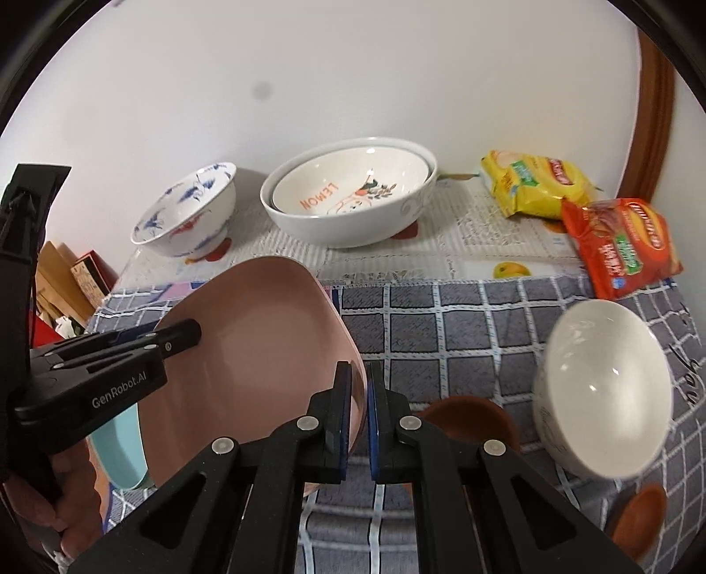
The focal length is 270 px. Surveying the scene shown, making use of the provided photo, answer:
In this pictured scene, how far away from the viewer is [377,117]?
0.311 m

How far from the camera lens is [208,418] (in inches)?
5.53

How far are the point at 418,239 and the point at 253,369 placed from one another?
212mm

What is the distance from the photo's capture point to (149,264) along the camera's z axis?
0.356 metres

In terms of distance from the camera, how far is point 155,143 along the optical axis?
30.8 cm

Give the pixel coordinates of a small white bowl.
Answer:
(605, 393)

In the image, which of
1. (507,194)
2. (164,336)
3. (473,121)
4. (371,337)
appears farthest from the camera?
(473,121)

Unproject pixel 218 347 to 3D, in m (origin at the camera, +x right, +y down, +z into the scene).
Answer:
(-0.094, 0.031, 0.164)

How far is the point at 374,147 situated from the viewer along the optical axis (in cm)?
32.3

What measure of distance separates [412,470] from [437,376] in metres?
0.133

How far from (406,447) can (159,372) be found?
0.104m

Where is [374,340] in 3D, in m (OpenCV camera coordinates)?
(0.013, 0.031, 0.212)

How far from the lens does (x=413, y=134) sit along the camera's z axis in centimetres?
32.7

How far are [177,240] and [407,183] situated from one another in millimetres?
285

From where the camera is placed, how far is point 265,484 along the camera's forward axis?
49 mm

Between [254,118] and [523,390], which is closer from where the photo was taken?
[523,390]

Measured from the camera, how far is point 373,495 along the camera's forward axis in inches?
5.58

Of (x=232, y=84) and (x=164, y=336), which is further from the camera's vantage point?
(x=232, y=84)
